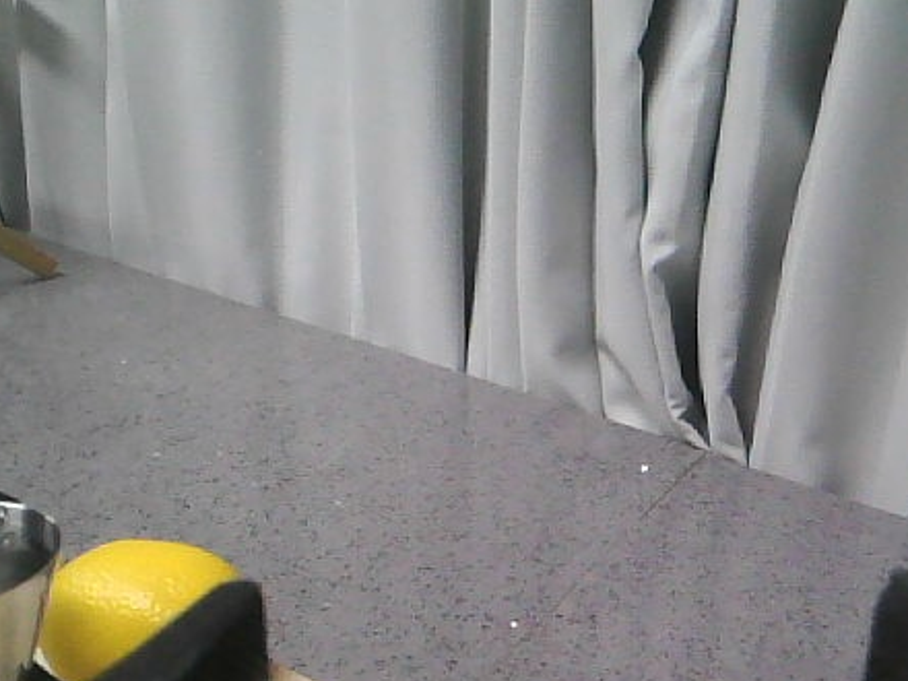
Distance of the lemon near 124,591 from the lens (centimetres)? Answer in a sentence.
The camera sees the lemon near 124,591 at a depth of 38.1 centimetres.
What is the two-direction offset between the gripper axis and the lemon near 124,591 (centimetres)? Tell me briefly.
It's 16.9 centimetres to the left and 13.9 centimetres down.
